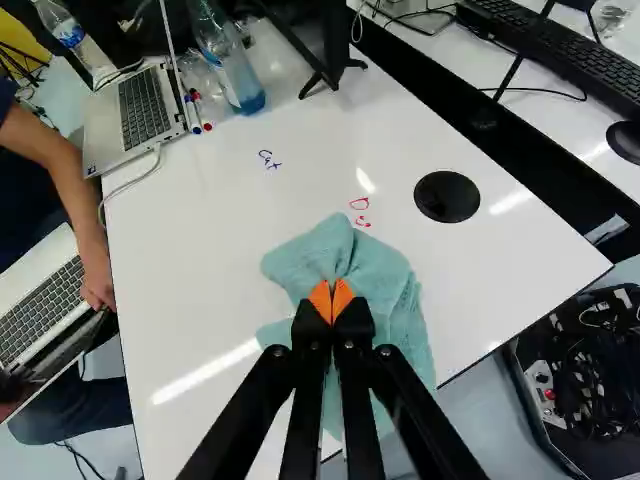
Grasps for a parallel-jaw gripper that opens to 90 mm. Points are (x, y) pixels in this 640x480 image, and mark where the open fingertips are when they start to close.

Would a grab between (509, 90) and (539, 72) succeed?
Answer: No

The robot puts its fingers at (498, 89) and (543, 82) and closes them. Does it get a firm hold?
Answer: No

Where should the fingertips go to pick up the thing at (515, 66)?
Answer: [[503, 69], [522, 77]]

